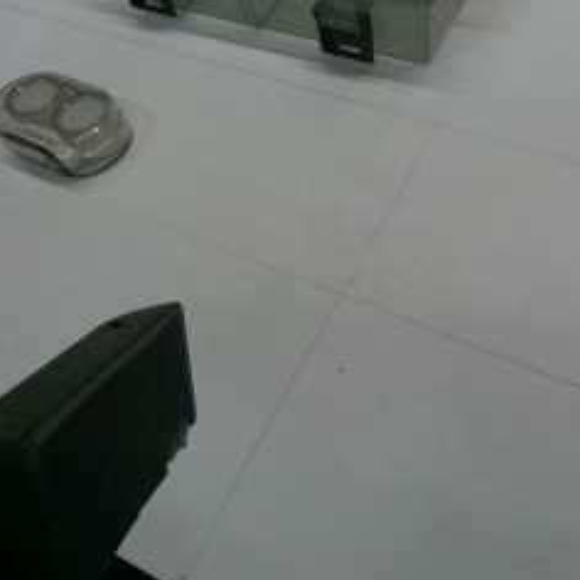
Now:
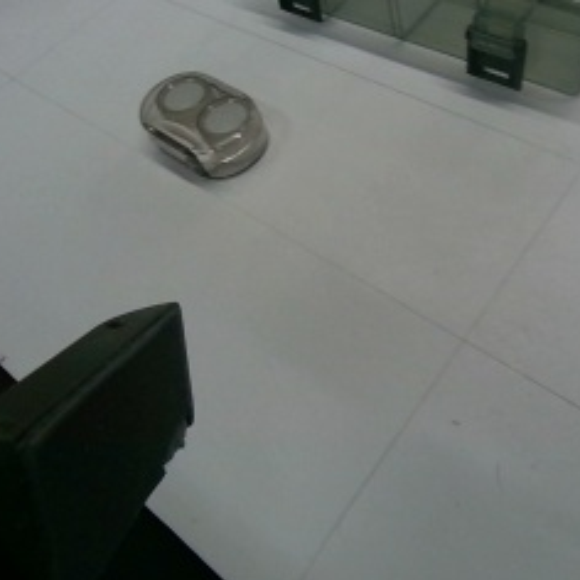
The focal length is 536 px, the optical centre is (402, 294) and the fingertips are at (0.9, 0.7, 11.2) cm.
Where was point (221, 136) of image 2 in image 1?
[79, 132]
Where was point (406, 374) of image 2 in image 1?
[290, 334]
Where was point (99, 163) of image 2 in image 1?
out of view
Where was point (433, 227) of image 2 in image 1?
[303, 196]
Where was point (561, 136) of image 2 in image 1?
[415, 101]
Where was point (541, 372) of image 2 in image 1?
[416, 311]
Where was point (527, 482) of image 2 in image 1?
[412, 412]
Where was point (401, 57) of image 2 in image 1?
[259, 44]
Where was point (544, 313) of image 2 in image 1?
[413, 259]
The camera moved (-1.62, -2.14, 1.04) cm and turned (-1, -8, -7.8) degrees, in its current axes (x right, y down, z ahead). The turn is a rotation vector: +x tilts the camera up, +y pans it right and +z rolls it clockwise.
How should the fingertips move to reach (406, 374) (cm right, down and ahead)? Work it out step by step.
In image 1: (290, 334)
Lens distortion: small
With the camera's turn undone = (290, 334) rotated by (1, 8, 7.8) degrees = (363, 314)
Shift in y = 314 - 374 = -60 px
Pixels from centre = 314 - 294 = 20 px
Depth = (focal length · move down - pixels from centre · move ahead) / shift = (536 · (-2.14) - 20 · 1.04) / (-60) = (-1147.04 - 20.8) / (-60) = -1167.84 / (-60) = 19.5 cm
Right of the camera = (x - centre x) · depth / focal length = (406 - 402) · 19.5 / 536 = 0.1 cm
Down from the camera = (y - centre y) · depth / focal length = (374 - 294) · 19.5 / 536 = 2.9 cm
From the fingertips = (right, down, depth) - fingertips = (0.1, 2.9, 19.5) - (0.9, 0.7, 11.2) = (-0.8, 2.2, 8.3) cm
Between the fingers? no
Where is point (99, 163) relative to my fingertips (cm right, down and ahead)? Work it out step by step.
In image 1: out of view, so can't triangulate
Depth ≈ 26.3 cm
Right of the camera ≈ -15.0 cm
Down from the camera ≈ -6.5 cm
From the fingertips = (right, down, depth) - fingertips = (-15.0, -6.5, 26.3) - (0.9, 0.7, 11.2) = (-15.9, -7.2, 15.1) cm
Between the fingers? no
